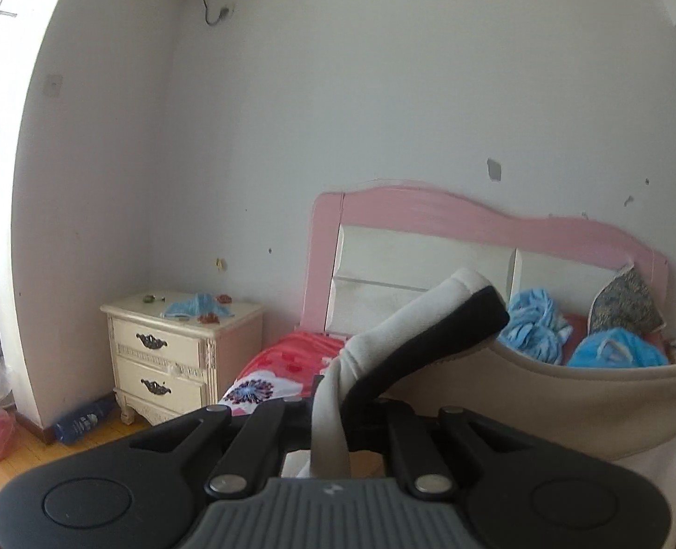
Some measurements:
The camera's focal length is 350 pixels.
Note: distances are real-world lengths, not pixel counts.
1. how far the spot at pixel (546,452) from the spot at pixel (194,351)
114 cm
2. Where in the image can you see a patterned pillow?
(627,304)
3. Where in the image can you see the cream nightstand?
(175,351)
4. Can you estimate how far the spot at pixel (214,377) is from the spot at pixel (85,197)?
90 cm
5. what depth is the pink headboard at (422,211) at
117 cm
